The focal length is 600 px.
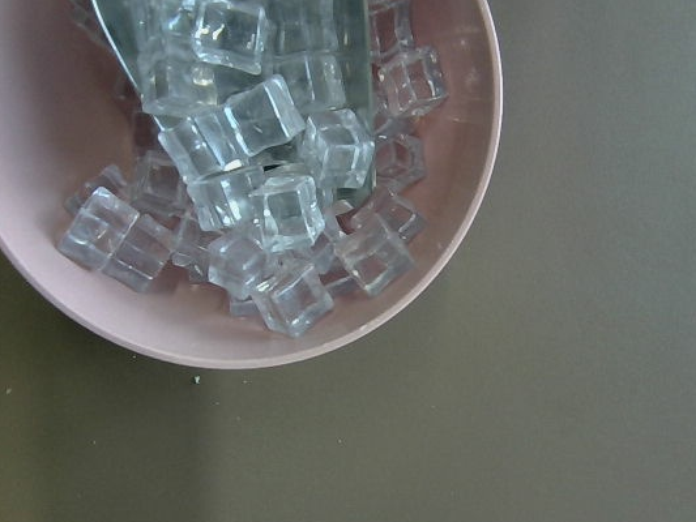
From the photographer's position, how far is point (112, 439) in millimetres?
326

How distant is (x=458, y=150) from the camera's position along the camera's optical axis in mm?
256

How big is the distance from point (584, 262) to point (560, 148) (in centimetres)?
6.4

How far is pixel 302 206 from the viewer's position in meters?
0.23

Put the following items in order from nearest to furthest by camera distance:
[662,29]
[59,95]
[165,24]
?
[165,24], [59,95], [662,29]

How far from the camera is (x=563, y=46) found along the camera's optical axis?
324mm

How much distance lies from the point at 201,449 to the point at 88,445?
0.06 m

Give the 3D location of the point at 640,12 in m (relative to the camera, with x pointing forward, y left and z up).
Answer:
(0.325, -0.157, 0.134)

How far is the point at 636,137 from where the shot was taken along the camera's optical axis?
33.0cm

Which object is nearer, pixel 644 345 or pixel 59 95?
pixel 59 95

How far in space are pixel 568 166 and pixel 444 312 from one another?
0.342 feet

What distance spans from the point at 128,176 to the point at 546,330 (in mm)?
233

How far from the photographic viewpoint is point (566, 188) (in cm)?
33.0

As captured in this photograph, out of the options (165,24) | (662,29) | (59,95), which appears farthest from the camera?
(662,29)

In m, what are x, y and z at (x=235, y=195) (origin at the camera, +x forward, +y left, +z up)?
(0.237, 0.044, 0.026)

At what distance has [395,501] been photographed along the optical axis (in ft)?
1.11

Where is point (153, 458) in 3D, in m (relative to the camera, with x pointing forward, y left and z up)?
(0.328, 0.106, -0.108)

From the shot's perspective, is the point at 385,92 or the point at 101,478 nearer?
the point at 385,92

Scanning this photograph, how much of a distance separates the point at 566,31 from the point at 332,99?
0.536ft

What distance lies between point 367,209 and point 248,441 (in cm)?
15.3

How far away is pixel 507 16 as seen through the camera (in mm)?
321

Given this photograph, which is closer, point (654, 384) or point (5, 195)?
point (5, 195)

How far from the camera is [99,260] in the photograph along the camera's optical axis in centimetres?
25.2
